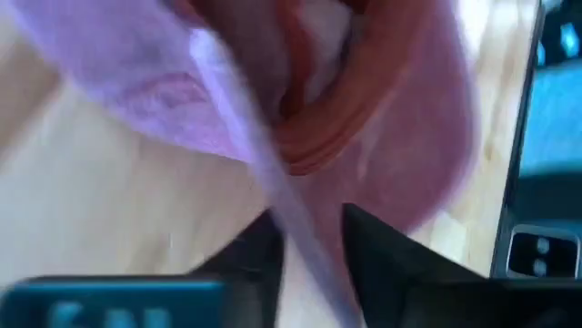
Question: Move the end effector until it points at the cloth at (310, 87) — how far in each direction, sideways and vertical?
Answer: 0.2 centimeters left, 4.2 centimeters up

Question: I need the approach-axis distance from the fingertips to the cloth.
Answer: 5.6 centimeters

